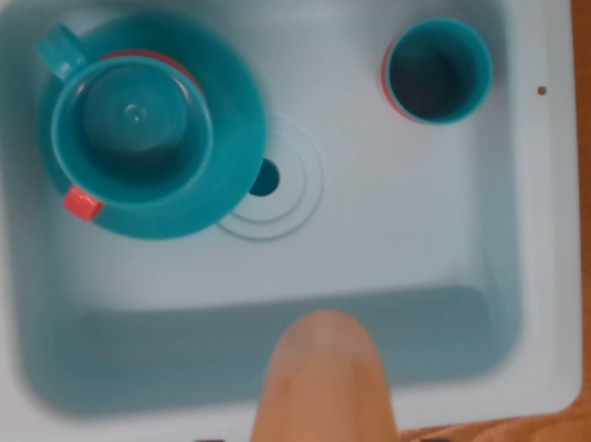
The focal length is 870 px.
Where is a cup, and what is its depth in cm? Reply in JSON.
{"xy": [130, 128], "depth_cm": 36.8}
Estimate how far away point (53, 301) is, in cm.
38.5
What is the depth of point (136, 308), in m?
0.405
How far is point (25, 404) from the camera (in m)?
0.350
